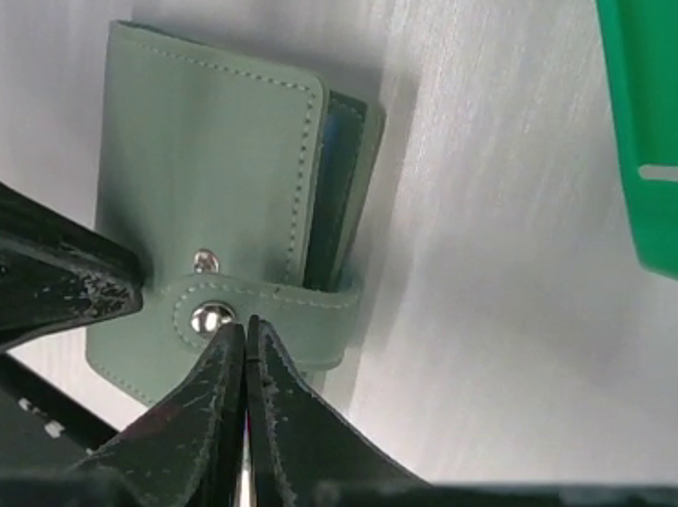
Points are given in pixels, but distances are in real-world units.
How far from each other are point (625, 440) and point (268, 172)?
9.3 cm

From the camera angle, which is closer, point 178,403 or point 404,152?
point 178,403

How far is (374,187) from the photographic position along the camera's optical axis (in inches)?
6.68

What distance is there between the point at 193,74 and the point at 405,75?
0.048 m

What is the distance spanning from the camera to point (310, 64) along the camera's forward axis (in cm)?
17.0

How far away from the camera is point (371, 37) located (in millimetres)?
160

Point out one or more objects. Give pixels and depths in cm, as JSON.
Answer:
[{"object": "green bin", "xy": [669, 68], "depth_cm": 10.0}]

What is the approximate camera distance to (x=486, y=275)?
0.161m

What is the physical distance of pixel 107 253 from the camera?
0.176m

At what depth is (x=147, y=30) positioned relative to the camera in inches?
6.62

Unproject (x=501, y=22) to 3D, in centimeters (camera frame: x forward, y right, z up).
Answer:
(14.5, 3.2, 4.6)

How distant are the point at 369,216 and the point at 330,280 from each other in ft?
0.059

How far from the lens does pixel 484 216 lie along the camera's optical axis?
0.517 ft

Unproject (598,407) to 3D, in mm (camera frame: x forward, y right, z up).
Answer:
(155, 53, -32)

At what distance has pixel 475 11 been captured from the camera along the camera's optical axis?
14.7 centimetres

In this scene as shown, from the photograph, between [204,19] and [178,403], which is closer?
[178,403]

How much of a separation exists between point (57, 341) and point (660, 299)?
200 millimetres

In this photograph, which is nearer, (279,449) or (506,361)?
(279,449)
